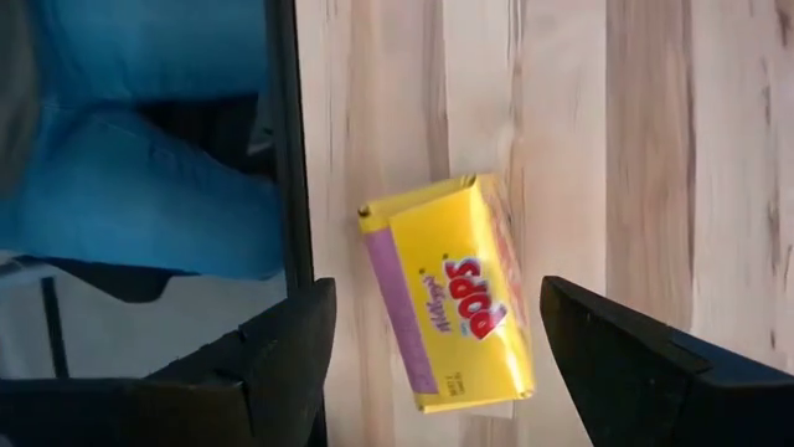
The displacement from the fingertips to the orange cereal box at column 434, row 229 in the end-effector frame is 0.001 m to the left, 0.011 m up and 0.019 m forward.
